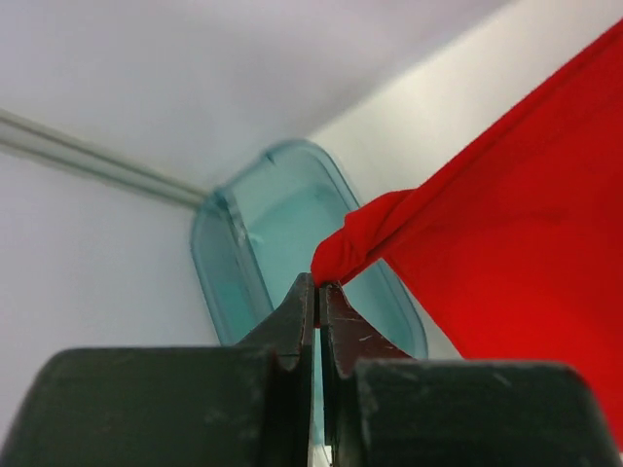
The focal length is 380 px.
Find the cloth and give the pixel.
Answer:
[506,234]

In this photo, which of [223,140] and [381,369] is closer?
[381,369]

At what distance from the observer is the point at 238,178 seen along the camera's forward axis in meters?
0.58

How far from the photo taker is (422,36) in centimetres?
52.9

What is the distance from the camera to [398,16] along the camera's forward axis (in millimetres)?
481

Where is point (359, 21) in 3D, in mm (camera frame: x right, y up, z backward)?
(53, 263, -466)

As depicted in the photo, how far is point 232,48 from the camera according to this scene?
0.43 metres

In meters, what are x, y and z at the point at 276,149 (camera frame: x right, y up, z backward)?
(-0.055, 0.119, -0.533)

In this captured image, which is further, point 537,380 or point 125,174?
point 125,174

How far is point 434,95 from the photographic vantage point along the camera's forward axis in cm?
53.1

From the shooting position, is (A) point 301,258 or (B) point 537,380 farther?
(A) point 301,258

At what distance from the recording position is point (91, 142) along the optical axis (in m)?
0.47

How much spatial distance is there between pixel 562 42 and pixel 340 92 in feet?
0.95

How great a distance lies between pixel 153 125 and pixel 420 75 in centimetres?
37.5

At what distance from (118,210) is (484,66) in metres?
0.52

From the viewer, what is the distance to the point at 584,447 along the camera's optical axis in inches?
1.14

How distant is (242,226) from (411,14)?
393 millimetres

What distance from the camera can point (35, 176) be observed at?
413mm
